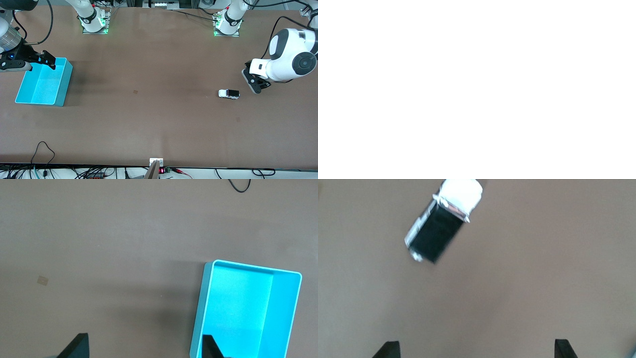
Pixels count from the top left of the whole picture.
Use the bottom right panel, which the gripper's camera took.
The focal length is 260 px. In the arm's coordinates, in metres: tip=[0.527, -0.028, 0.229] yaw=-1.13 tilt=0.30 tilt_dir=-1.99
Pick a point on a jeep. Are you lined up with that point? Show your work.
Jeep: at (444, 215)
Where the gripper would land: (456, 241)
Error right in the image ≈ -0.015 m
Error up in the image ≈ 0.046 m
Image right, in the arm's axes = (cos(yaw), sin(yaw)) = (cos(-1.13), sin(-1.13)) = (0.427, -0.904)
Image up, in the arm's axes = (-sin(yaw), cos(yaw)) = (0.904, 0.427)
Move = error right × image right + error up × image up = -0.015 × (0.427, -0.904) + 0.046 × (0.904, 0.427) = (0.035, 0.033) m
New position = tip + move = (0.527, -0.028) + (0.035, 0.033) = (0.562, 0.005) m
Distance to move = √(0.035² + 0.033²) = 0.048 m
Lined up (within 0.02 m)? 0.048 ≥ 0.02, so no
